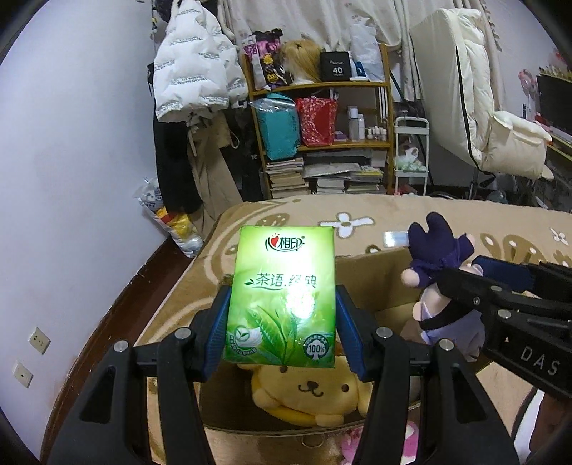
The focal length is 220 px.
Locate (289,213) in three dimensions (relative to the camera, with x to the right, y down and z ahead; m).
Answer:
(0.015, -0.048, 0.521)

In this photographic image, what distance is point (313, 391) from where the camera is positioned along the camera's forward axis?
123mm

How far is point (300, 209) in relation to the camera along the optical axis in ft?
1.737

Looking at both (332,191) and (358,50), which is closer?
(358,50)

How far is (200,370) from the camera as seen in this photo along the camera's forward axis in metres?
0.060

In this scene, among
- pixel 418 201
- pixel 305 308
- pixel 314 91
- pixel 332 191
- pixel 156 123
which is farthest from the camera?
pixel 332 191

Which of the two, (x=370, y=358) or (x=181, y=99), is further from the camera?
(x=181, y=99)

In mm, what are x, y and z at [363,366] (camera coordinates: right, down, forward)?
(28, 47, 64)

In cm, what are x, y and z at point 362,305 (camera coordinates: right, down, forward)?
(9.7, 8.8, 24.8)

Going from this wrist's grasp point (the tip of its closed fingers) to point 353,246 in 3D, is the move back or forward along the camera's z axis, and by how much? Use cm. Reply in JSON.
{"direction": "forward", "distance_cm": 24.2}

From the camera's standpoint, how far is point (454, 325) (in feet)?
0.313

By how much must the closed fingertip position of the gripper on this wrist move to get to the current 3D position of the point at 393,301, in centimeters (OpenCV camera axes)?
(14.4, 5.3, 12.1)

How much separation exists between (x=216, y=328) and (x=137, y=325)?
1072mm

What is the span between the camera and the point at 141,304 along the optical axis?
923 mm

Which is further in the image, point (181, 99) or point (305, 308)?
point (181, 99)

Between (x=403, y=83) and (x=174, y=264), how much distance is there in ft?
5.554

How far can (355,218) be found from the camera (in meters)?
0.447

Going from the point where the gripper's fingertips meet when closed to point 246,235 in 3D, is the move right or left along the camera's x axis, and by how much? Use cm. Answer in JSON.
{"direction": "left", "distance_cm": 1.9}

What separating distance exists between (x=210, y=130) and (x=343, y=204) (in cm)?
77.4

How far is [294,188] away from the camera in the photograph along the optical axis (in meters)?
1.153

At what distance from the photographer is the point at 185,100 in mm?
608

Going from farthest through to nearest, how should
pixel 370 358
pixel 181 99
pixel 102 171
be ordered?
pixel 102 171 > pixel 181 99 > pixel 370 358

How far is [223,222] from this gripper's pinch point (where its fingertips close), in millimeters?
499

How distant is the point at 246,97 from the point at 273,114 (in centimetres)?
15.8

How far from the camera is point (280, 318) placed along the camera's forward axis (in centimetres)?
9.4

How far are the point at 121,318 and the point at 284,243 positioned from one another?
1.121 meters

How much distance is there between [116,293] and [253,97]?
1163mm
